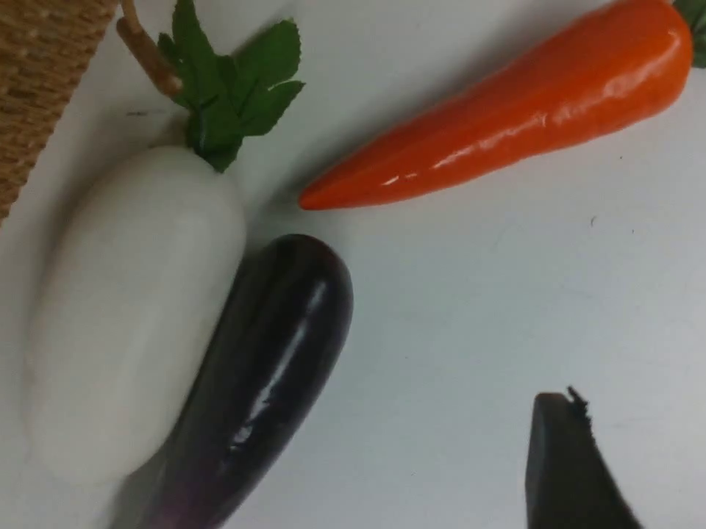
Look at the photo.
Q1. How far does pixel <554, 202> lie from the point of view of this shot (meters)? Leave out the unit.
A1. 0.249

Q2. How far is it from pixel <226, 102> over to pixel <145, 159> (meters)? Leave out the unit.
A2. 0.033

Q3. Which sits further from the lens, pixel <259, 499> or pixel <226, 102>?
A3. pixel <259, 499>

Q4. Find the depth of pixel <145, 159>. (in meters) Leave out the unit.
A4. 0.229

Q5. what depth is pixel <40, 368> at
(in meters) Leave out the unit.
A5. 0.233

